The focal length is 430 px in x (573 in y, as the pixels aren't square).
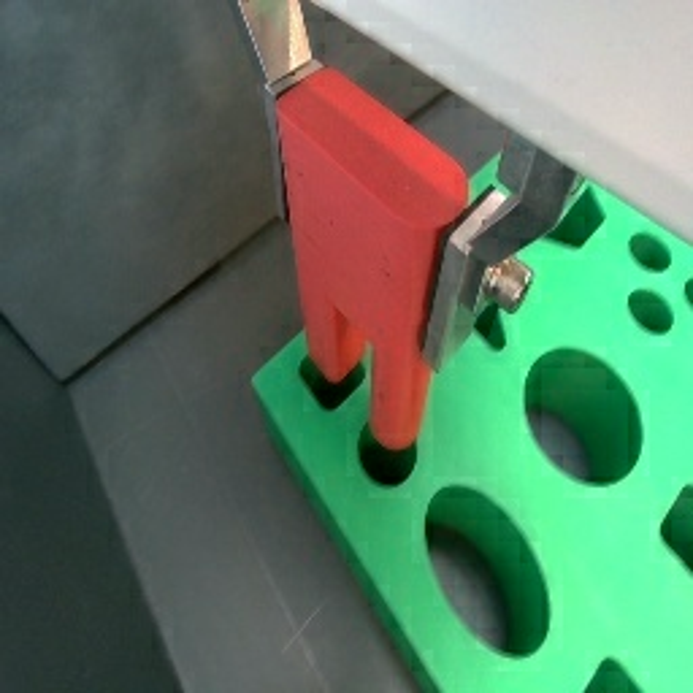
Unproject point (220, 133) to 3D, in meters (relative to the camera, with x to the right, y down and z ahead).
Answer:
(-0.080, -0.110, 0.286)

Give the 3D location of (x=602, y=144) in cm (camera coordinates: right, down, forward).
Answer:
(3.9, -2.2, 6.1)

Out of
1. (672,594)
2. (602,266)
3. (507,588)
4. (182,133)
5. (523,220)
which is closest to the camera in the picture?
(523,220)

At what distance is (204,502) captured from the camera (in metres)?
0.233

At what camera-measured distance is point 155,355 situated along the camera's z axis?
0.897 ft

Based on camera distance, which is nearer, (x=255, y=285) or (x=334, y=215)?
(x=334, y=215)

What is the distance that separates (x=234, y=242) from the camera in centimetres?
30.0

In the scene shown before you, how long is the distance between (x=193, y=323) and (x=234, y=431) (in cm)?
6.9

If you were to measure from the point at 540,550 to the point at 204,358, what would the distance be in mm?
203

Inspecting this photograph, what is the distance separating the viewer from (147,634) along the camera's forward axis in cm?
20.0

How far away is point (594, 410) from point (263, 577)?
183 millimetres

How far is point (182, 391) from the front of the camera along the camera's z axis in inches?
10.32

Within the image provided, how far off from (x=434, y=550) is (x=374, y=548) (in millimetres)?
59

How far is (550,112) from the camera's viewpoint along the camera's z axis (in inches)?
2.55

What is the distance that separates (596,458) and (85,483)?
10.75 inches

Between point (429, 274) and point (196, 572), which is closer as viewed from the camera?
point (429, 274)

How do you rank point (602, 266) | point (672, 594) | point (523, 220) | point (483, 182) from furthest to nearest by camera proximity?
point (483, 182) → point (602, 266) → point (672, 594) → point (523, 220)

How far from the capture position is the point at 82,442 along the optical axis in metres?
0.246

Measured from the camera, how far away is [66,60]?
24.3cm

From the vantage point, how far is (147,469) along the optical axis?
24.2cm

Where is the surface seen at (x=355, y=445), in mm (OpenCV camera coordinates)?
(8, 33, 192)

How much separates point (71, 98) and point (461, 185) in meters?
0.245

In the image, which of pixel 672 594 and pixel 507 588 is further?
pixel 507 588
